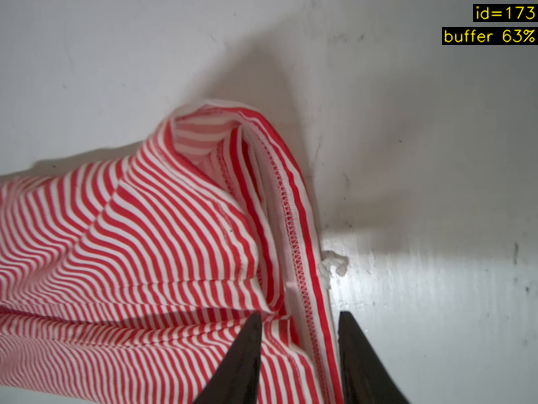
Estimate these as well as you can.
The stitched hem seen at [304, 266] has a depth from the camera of 128 mm.
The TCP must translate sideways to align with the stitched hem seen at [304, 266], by 5 mm right.
